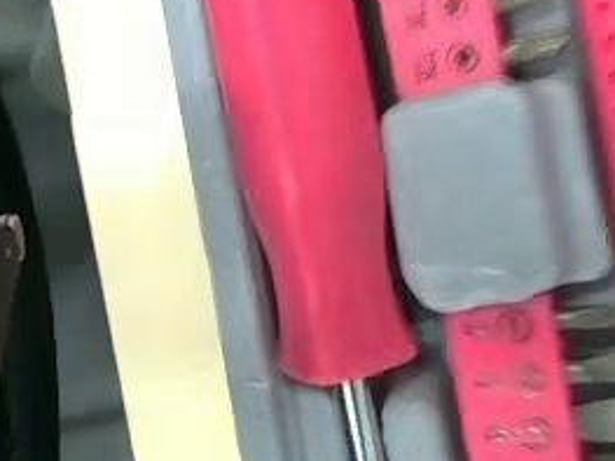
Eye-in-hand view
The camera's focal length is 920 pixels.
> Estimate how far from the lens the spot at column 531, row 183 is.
13.4 cm
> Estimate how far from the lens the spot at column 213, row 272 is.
15.4 cm
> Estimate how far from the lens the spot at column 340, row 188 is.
14.3 cm
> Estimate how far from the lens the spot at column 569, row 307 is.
13.9 cm
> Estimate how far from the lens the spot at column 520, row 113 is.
13.4 cm
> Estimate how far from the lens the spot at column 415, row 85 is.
14.0 cm
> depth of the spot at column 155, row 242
18.0 cm
